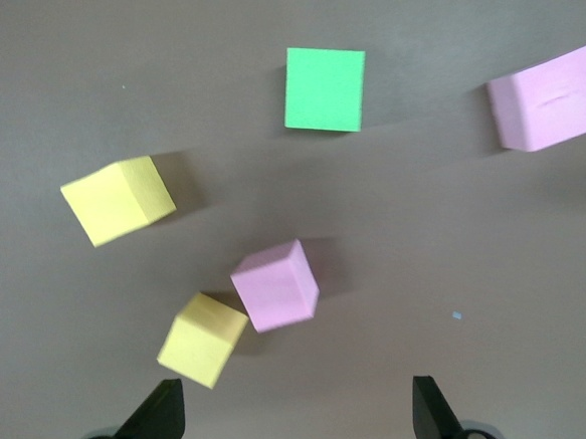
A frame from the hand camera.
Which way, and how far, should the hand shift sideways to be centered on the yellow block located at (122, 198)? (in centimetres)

16.7 centimetres to the left.

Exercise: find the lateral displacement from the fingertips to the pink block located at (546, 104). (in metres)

0.187 metres to the right.

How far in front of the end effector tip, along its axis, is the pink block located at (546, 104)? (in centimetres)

15.5 centimetres.

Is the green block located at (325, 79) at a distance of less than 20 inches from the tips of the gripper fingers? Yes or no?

Yes.

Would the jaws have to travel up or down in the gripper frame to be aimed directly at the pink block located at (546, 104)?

Up.

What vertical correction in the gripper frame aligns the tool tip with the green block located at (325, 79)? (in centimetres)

17.0 centimetres up.

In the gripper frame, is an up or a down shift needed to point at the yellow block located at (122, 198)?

Up.

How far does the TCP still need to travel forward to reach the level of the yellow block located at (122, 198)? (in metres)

0.193 metres.

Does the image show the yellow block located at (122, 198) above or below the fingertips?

Above.

